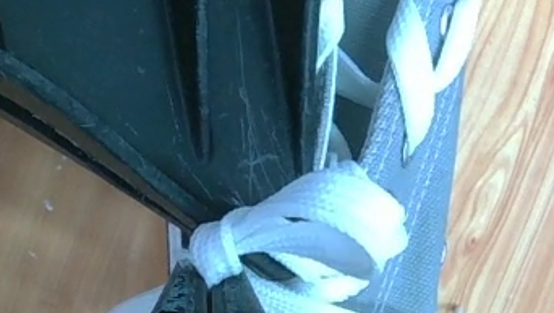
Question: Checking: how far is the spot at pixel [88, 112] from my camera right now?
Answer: 114 mm.

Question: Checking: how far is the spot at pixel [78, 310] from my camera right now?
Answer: 204 mm.

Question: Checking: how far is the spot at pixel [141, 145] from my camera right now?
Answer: 126 mm.

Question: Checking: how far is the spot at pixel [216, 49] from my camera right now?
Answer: 132 mm.

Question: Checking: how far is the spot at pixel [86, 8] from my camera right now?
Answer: 117 mm.

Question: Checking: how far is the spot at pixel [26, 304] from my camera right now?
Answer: 199 mm.

